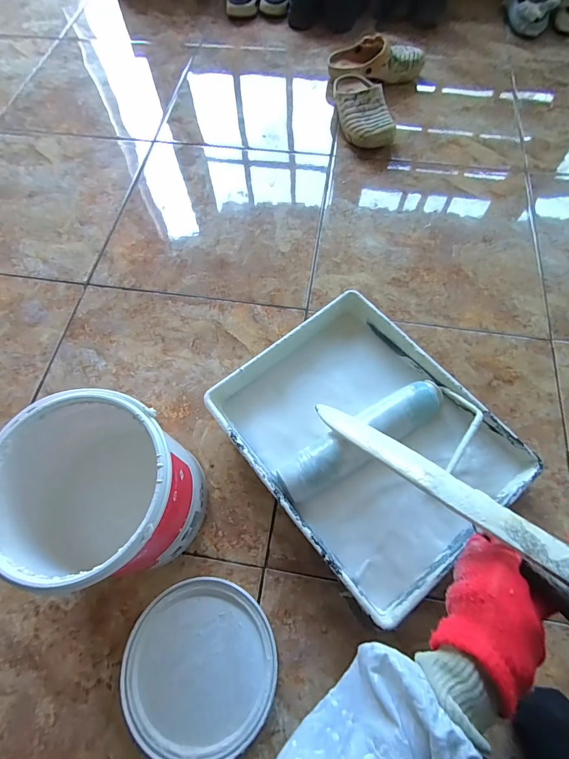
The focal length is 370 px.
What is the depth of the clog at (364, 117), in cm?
80.2
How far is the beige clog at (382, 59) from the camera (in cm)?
86.1
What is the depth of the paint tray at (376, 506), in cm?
50.0
